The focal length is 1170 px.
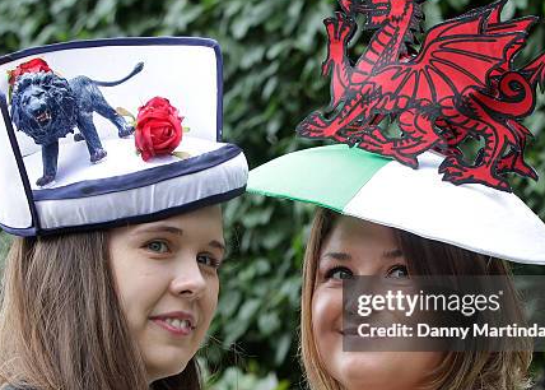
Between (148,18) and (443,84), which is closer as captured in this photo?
(443,84)

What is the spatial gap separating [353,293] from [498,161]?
0.39 metres

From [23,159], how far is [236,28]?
6.95ft

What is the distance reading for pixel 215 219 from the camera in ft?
7.28

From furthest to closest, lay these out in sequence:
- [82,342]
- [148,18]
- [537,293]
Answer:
[148,18] > [537,293] > [82,342]

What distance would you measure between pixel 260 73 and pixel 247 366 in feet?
3.62

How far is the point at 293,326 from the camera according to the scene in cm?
403

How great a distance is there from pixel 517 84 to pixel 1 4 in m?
3.26

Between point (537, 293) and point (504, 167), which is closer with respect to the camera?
point (504, 167)

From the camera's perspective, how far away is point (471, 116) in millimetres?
2270

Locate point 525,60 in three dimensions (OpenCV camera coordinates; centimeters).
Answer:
(79, -42, 366)

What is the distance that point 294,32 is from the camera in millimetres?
4131

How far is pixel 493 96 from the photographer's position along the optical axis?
2.25 metres

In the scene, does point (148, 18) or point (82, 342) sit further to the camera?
point (148, 18)

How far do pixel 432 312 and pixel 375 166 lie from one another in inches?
12.1

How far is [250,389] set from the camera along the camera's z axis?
408 cm

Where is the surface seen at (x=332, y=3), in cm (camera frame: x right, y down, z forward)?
(20, -64, 390)

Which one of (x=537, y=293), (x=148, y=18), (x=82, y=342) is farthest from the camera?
(x=148, y=18)

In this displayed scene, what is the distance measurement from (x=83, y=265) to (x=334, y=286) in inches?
21.1

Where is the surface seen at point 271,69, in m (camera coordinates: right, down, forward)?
(0.00, -0.44, 4.11)

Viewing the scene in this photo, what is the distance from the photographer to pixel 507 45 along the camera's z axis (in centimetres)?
223

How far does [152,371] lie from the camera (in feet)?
7.13

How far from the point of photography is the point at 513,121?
88.4 inches
